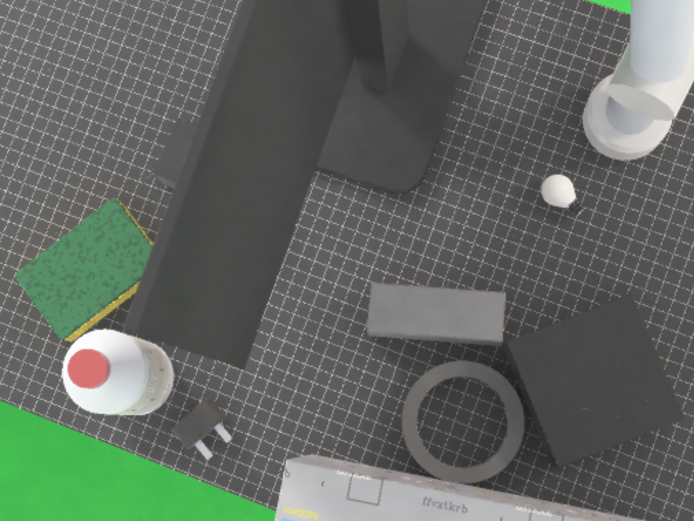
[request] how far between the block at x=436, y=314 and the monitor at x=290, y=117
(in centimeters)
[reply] 26
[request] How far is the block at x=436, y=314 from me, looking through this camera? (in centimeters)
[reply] 101
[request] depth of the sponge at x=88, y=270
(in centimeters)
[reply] 105
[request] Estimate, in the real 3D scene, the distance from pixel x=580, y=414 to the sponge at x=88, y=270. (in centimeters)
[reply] 43
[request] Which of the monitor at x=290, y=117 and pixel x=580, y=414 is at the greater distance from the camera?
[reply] pixel x=580, y=414
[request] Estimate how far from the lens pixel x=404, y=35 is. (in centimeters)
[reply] 105
